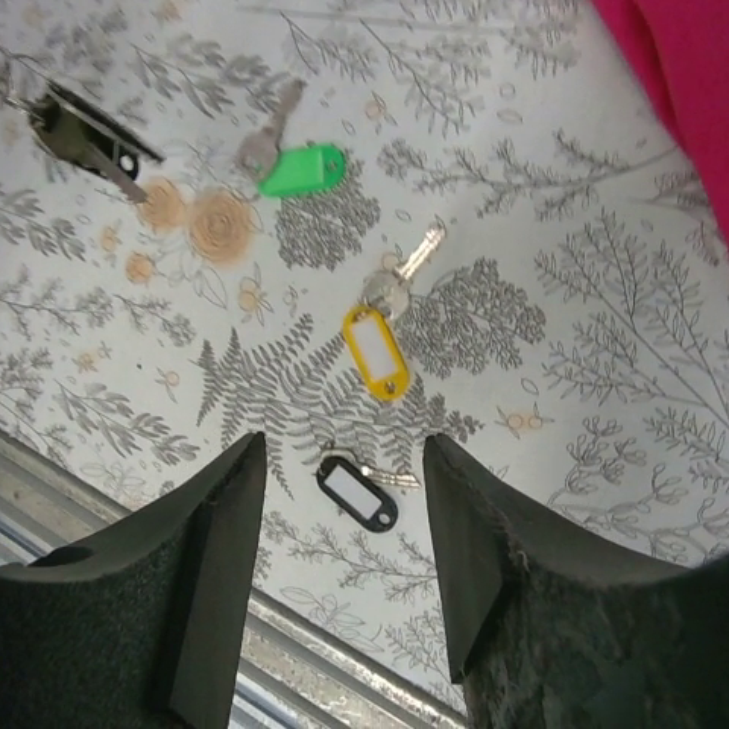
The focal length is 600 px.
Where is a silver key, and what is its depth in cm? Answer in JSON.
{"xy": [385, 287], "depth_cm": 28.9}
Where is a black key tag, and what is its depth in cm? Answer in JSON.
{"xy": [340, 479], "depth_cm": 30.6}
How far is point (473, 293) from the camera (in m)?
0.275
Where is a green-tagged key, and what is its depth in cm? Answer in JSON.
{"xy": [307, 170], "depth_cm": 29.2}
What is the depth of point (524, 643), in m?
0.068
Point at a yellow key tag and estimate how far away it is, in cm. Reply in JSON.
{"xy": [371, 342], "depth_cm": 29.2}
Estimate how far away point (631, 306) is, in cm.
25.3
